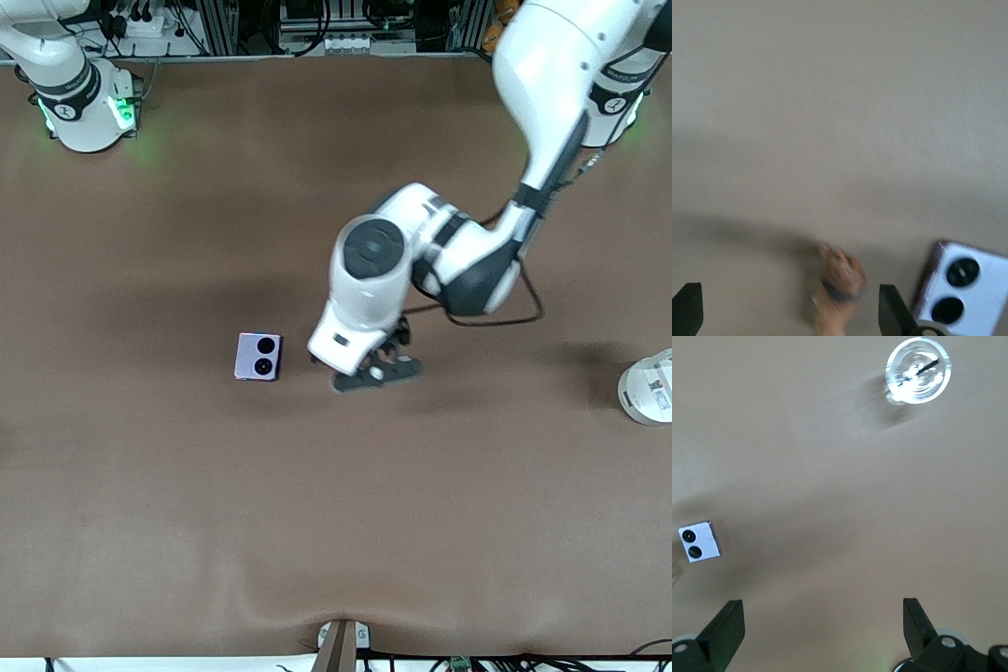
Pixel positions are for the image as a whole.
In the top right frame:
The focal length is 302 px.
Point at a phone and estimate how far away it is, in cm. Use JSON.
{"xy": [967, 291], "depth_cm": 27.5}
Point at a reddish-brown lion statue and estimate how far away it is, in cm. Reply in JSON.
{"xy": [837, 300], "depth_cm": 23.4}
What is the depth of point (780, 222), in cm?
27.3
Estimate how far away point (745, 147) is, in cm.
26.2
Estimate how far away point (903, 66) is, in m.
0.254
